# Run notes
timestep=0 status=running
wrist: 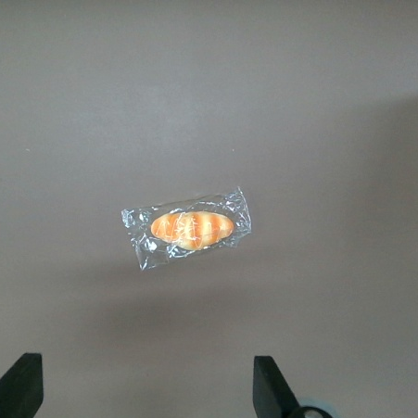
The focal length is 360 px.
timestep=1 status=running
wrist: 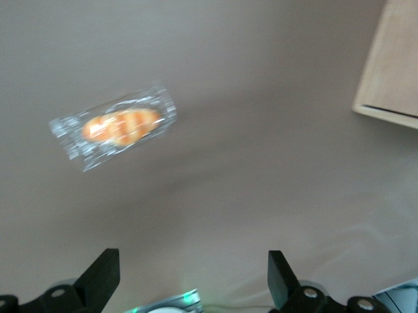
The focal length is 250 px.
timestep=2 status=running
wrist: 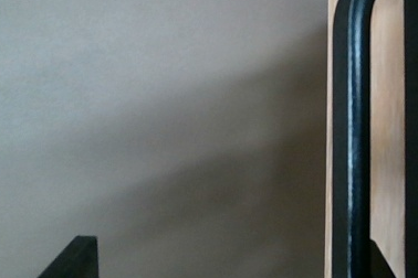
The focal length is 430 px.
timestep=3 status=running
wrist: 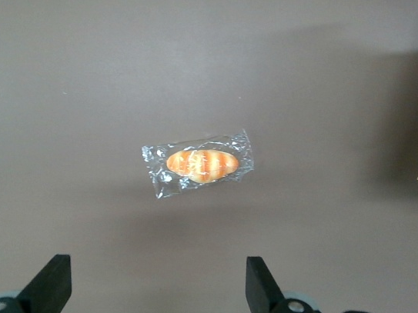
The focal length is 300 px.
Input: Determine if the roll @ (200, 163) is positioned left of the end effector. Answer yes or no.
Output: no
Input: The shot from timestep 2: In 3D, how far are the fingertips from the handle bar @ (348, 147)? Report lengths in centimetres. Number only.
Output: 6.4
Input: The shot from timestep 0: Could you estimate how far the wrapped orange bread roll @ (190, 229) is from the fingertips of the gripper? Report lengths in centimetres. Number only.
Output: 43.1
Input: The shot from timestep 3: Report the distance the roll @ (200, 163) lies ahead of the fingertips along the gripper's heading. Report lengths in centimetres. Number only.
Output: 40.0
